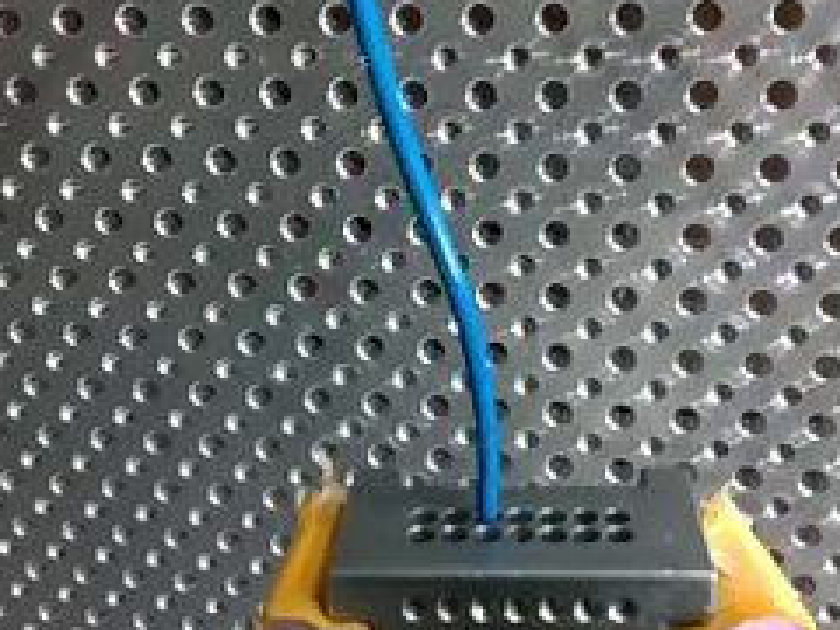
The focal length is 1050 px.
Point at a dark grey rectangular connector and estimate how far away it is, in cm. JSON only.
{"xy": [589, 568], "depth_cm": 11.8}
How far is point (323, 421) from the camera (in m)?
0.351
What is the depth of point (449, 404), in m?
0.340
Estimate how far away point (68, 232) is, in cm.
33.4
